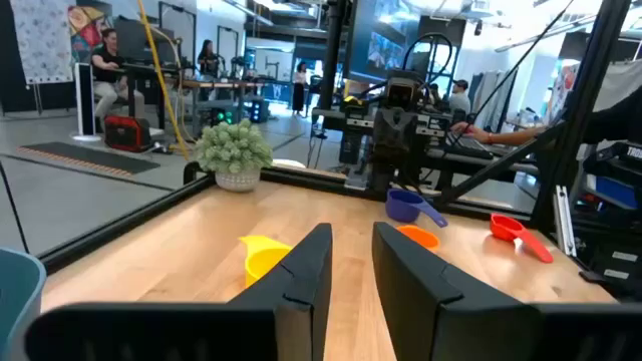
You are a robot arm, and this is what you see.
What is the yellow cup's position relative to the fingertips, in the tool frame?
[a] left 3.1 inches / down 6.2 inches / forward 9.7 inches
[b] right 3.1 inches / up 6.2 inches / forward 9.7 inches
[c] right 3.1 inches / down 6.2 inches / forward 9.7 inches
[d] left 3.1 inches / up 6.2 inches / forward 9.7 inches
=> [a] left 3.1 inches / down 6.2 inches / forward 9.7 inches
